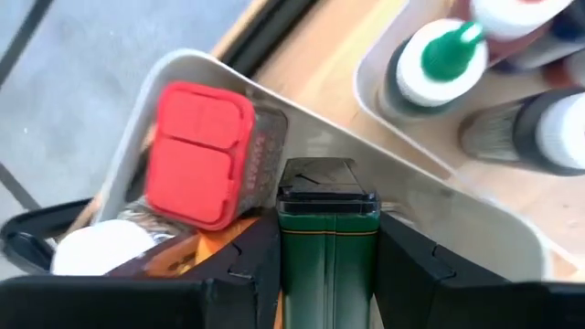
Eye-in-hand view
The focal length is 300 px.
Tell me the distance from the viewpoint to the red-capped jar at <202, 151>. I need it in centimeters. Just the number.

13.4

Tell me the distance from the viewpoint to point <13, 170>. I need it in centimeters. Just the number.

128.8

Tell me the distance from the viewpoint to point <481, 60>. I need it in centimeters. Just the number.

9.8

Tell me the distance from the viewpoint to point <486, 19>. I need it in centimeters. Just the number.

10.2

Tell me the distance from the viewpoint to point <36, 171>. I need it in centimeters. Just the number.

125.9

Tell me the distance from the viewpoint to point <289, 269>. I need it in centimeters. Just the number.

8.7

